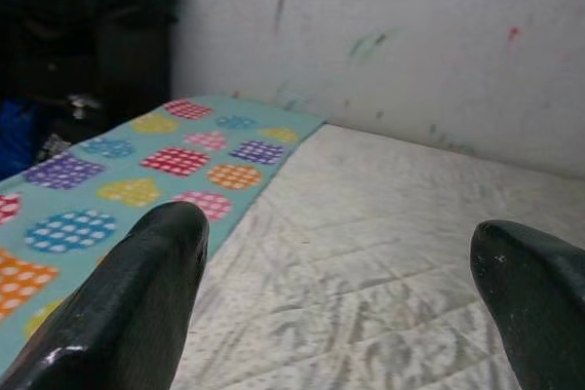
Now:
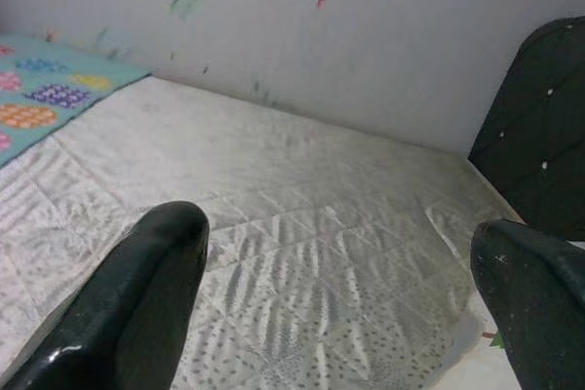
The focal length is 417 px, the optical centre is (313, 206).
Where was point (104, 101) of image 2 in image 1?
[294, 154]
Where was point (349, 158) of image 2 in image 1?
[556, 211]
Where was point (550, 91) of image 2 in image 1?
out of view
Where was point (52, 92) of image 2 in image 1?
[251, 149]
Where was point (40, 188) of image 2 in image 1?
[267, 257]
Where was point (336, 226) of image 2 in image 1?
hidden
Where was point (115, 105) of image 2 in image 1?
[305, 158]
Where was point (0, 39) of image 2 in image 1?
[201, 100]
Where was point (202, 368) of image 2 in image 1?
out of view
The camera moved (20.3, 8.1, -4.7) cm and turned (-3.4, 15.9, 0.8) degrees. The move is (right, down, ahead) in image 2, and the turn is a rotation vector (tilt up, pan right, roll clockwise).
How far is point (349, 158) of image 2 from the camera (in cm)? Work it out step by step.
In image 1: (556, 211)
Lens distortion: small
Without the rotation = (556, 211) rotated by (3.4, -15.9, -0.8) degrees = (420, 185)
Disparity in x = 420 - 349 = 71 px
Pixels from centre = 420 - 313 = 107 px
Depth = (focal length * move right - pixels from centre * move ahead) / disparity = (417 * 20.3 - 107 * (-4.7)) / 71 = (8465.1 - (-502.9)) / 71 = 8968 / 71 = 126.3 cm
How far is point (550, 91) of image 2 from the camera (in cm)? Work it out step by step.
In image 1: out of view, so can't triangulate
Depth by eye ~ 121.1 cm
